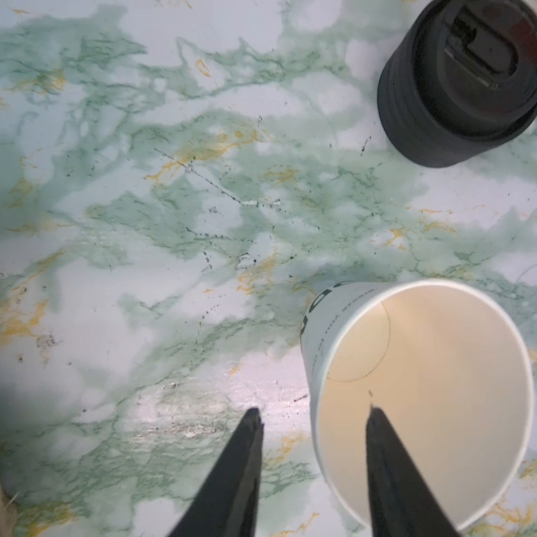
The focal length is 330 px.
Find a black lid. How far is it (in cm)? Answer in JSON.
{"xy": [484, 54], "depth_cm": 18.4}
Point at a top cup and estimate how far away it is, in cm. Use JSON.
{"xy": [464, 77], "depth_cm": 18.6}
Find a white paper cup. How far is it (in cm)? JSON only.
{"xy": [470, 408], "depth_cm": 14.9}
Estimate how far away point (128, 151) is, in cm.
20.4
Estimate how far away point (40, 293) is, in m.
0.19
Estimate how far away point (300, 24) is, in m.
0.23
